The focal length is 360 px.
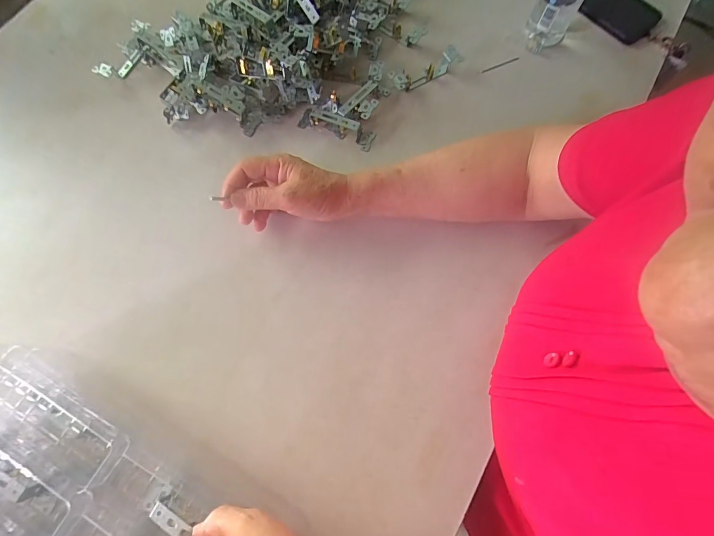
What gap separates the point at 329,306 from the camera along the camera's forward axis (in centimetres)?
42.8

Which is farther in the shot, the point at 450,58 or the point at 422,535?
the point at 450,58

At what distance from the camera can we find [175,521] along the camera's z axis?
0.961 feet

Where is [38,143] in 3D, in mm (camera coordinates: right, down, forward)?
(-433, -169, 494)

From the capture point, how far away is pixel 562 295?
11.14 inches

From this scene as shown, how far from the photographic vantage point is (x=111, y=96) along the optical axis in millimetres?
526

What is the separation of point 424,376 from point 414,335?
0.045 metres

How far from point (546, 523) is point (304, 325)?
0.281 metres

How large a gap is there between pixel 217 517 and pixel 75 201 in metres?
0.425

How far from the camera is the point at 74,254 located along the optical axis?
0.450 meters

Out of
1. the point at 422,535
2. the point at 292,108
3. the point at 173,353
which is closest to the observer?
the point at 422,535

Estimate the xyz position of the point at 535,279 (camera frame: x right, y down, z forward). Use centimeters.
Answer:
(15.8, 1.0, 32.2)

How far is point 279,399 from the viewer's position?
1.295ft

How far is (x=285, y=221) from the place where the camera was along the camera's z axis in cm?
44.3

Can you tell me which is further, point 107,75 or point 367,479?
point 107,75

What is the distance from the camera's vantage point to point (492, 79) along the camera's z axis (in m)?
0.526

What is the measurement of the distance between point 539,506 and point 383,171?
32.4 centimetres

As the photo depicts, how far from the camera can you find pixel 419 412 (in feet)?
1.286

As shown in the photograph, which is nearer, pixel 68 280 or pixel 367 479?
pixel 367 479

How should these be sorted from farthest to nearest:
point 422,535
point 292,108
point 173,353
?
point 292,108
point 173,353
point 422,535

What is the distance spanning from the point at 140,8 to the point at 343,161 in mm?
389

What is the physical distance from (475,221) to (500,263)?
59 millimetres

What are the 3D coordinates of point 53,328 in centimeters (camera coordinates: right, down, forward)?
(-35.1, 7.0, 42.1)
